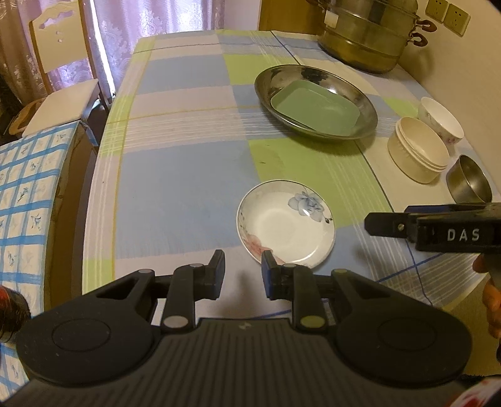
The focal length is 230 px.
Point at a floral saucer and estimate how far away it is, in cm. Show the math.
Location: (286, 224)
Endpoints: (236, 217), (335, 227)
Size in pixels = sqrt((335 - 236)**2 + (227 - 217)**2) = 100 px
Real size ~ 10.4 cm
Distance = focal length * real size / size in pixels = 230 * 10.4 / 100 = 23.9 cm
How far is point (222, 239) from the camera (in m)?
0.239
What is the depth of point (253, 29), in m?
0.646
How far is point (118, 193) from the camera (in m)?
0.256
